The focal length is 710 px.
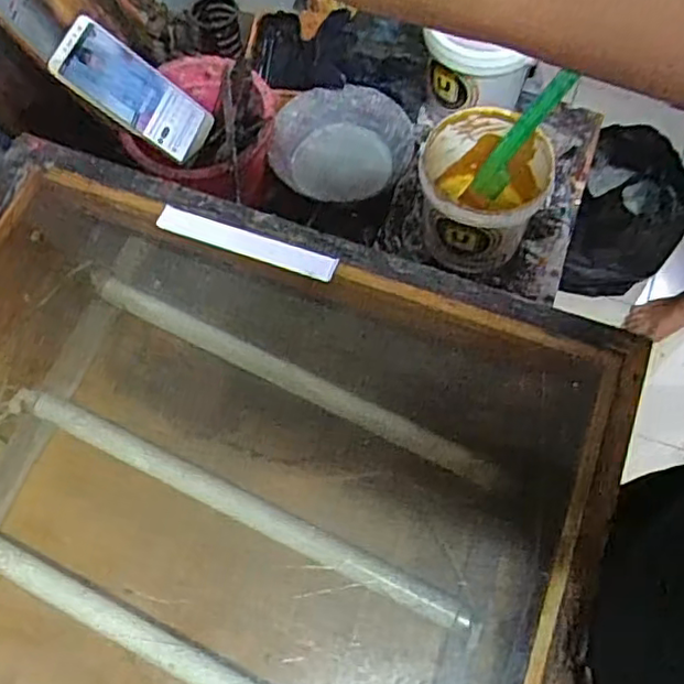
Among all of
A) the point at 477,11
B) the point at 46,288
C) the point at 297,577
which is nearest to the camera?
the point at 477,11

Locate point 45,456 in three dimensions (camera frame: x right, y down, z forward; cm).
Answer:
(-27.6, 10.7, 66.2)

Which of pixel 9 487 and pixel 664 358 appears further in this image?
pixel 664 358

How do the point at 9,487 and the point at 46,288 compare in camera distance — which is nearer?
the point at 9,487

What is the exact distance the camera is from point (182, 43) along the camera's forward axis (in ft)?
2.62

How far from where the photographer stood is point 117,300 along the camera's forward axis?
2.269 feet

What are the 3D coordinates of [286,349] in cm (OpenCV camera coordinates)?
(-5.6, 0.8, 72.2)

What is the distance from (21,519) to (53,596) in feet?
0.32

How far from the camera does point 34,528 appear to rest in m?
0.65

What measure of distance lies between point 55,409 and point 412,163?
0.44m

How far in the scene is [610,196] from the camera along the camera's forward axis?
139.3 centimetres

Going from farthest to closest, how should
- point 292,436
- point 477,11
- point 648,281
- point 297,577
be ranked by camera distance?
point 648,281
point 292,436
point 297,577
point 477,11

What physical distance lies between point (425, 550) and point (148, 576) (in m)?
0.25

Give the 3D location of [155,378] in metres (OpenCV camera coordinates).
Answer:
(-0.183, 0.036, 0.700)

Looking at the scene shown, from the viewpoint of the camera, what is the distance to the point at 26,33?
0.79 m

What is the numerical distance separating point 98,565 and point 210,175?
37.6cm

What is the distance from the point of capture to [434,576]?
588 mm

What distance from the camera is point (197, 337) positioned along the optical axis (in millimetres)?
680

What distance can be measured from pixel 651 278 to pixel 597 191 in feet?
0.70

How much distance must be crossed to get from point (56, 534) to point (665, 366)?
1.29 meters

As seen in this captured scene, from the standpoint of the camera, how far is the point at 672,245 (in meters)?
1.41

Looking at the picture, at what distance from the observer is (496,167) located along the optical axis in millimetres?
723

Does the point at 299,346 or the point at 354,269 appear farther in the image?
the point at 299,346
